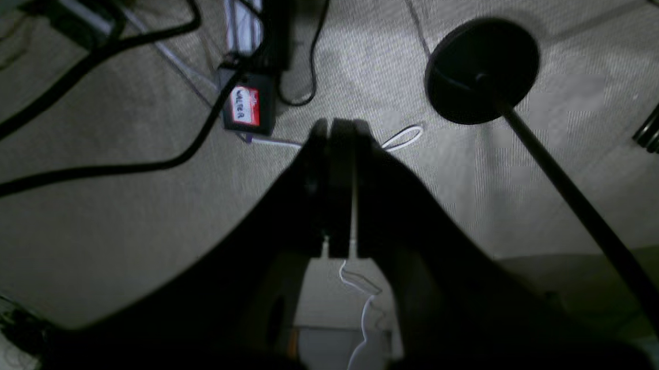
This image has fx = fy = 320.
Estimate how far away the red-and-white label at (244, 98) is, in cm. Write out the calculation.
True size ~ 6.8 cm
Edge pixels: (244, 86), (245, 123)
Size in the image = sqrt((245 - 244)**2 + (123 - 86)**2) = 37 px
Depth = focal length * true size / size in the image = 320 * 6.8 / 37 = 58.8 cm
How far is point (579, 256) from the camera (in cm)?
105.0
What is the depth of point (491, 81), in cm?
61.9
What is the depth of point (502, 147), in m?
0.751
